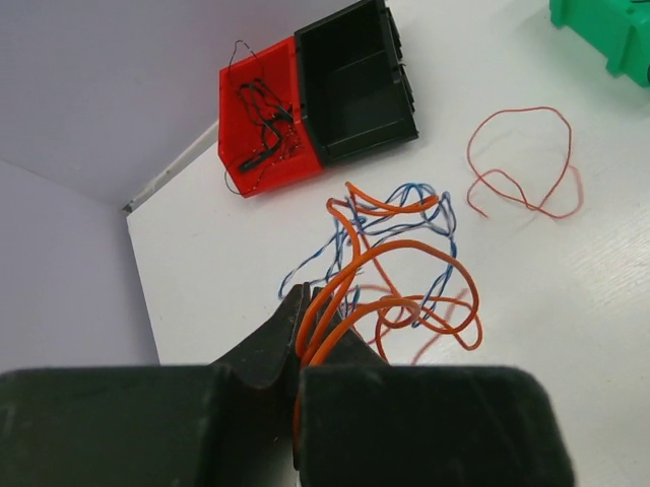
**Question:** how far away is the spot at pixel (605, 111) from the camera in this shot
In cm, please.
**Answer:** 38.9 cm

**Question:** the camera and the spot at pixel (475, 261) more than 60 cm apart? Answer yes or no.
**Answer:** no

**Question:** How far apart, point to point, are the spot at pixel (74, 364) and the spot at pixel (605, 111), in cm?
**Answer:** 63.9 cm

**Question:** Which is closer to where the photo was taken from, the spot at pixel (176, 426) or the spot at pixel (362, 48)?
**Answer:** the spot at pixel (176, 426)

**Question:** So how far away from us is the spot at pixel (158, 14) in this picture, in cm?
**Answer:** 49.6 cm

**Question:** What is the true 3D distance from the spot at pixel (176, 426) to the spot at pixel (475, 261), in cm?
**Answer:** 40.3 cm

